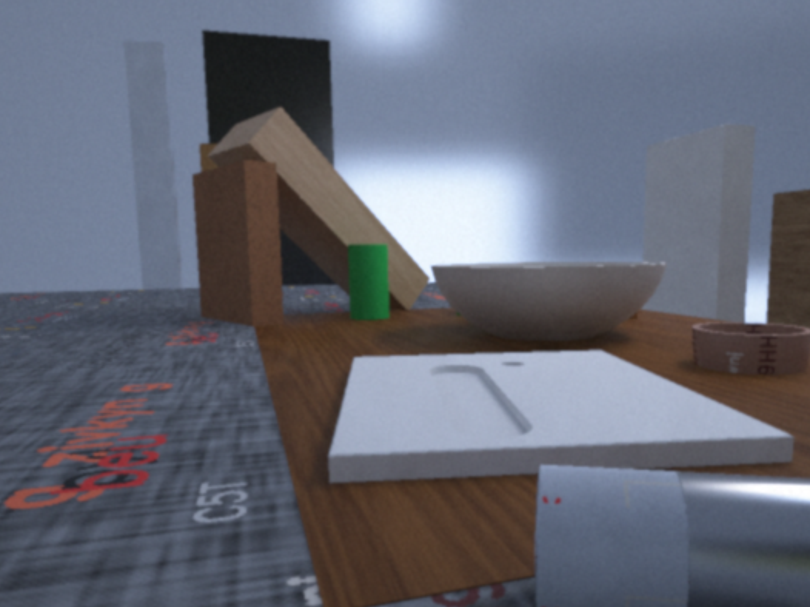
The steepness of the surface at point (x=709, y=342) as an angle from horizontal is 87°.
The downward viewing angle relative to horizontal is 5°.
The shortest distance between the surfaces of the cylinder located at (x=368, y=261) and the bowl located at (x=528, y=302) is 9.5 centimetres.
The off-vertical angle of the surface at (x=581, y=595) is 17°.
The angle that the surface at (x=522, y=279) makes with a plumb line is 17°.
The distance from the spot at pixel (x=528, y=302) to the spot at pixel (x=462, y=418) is 20.1 centimetres.
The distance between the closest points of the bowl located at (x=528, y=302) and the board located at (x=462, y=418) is 6.3 centimetres.
